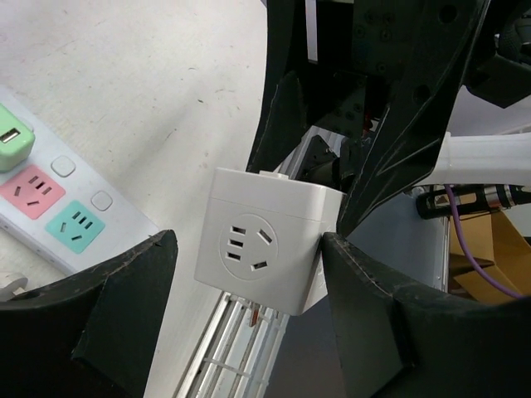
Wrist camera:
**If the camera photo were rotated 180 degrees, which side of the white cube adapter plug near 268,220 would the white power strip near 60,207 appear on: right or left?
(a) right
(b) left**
a

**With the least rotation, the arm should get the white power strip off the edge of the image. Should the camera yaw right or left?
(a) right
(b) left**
a

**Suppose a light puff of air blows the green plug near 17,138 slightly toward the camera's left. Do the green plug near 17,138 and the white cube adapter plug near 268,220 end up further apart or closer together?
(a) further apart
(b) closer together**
a

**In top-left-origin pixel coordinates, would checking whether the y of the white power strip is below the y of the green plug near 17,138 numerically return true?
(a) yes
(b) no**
b

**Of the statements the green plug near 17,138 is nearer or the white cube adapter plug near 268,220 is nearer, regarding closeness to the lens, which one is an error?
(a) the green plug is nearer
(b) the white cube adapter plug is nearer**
a

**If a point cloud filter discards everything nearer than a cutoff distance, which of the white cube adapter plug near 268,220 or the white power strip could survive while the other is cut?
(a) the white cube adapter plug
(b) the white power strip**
b

